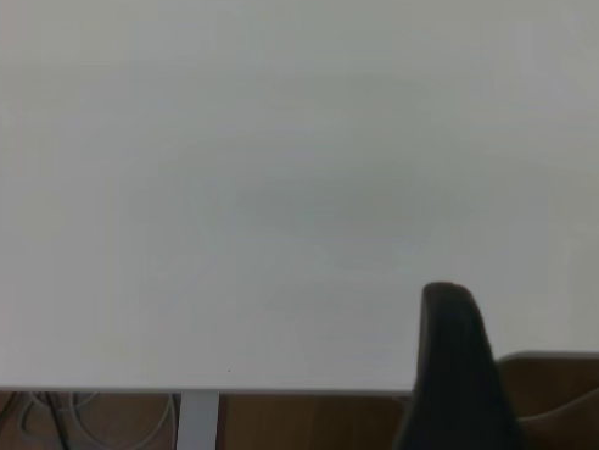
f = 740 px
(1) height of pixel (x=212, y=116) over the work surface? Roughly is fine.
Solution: Measured up from the work surface, pixel (x=212, y=116) is at 0 cm.
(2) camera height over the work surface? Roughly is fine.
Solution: The camera is 46 cm above the work surface.
